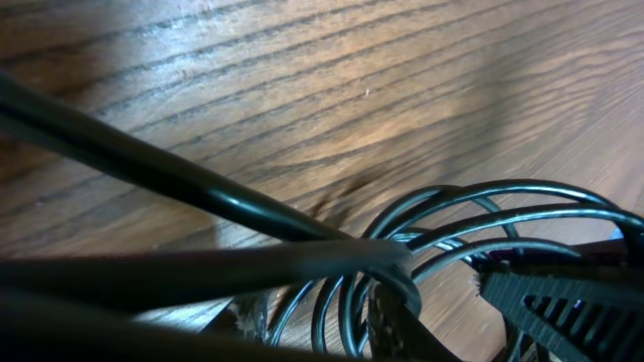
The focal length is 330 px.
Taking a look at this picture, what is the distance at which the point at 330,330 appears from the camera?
15.6 centimetres

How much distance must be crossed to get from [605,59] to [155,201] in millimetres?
335

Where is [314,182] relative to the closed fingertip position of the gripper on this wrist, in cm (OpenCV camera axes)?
(-0.2, -3.3, 2.1)

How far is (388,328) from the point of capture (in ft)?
0.24

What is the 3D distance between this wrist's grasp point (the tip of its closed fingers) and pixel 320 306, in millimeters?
43

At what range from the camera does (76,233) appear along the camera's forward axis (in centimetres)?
7.6

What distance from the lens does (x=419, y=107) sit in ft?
0.45

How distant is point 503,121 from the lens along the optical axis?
0.617 ft

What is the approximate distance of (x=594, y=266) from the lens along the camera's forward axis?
0.12 meters

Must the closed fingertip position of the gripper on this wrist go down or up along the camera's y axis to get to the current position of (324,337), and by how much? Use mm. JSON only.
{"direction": "down", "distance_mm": 34}

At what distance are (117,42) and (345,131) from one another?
2.81 inches

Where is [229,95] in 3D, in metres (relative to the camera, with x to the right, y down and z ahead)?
(-0.025, -0.023, 0.087)

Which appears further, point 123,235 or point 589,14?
point 589,14

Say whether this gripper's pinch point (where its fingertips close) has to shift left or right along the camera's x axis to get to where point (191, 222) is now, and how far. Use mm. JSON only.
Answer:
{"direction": "left", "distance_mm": 36}

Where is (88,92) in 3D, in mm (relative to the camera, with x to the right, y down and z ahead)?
(-49, -19, 68)

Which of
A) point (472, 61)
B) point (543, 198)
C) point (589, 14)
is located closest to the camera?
point (472, 61)

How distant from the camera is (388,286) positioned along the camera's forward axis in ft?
0.28

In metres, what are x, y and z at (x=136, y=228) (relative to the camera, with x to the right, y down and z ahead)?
(-0.048, 0.012, 0.084)

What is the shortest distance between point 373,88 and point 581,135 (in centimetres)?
27.5

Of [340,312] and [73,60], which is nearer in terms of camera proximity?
[73,60]

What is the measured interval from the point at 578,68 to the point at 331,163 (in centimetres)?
22.4

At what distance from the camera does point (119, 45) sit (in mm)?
68

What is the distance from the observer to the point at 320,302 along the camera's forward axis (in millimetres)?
134

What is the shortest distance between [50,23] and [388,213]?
11.0 cm

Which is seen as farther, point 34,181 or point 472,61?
point 472,61

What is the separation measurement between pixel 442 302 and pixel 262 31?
8.52 inches

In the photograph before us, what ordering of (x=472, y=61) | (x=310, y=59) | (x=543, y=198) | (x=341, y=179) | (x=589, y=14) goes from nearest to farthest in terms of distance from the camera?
1. (x=310, y=59)
2. (x=341, y=179)
3. (x=472, y=61)
4. (x=589, y=14)
5. (x=543, y=198)
